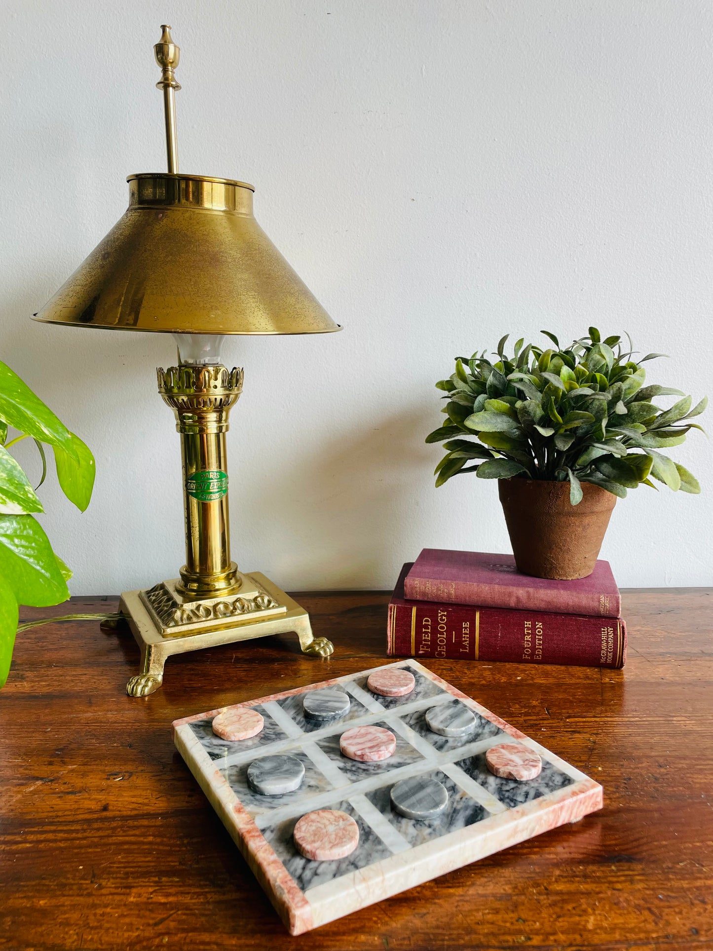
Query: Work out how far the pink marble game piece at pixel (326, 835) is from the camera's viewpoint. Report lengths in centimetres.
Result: Depth: 58.1 centimetres.
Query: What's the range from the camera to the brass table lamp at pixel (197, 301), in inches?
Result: Roughly 28.1 inches.
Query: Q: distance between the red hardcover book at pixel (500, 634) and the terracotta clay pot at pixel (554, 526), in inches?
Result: Just about 4.1 inches.
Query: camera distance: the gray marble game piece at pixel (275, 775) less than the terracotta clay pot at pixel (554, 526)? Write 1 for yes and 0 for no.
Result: 1
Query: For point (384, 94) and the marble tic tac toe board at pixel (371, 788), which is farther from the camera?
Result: Point (384, 94) is farther.
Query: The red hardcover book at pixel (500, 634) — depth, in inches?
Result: Roughly 33.2 inches.
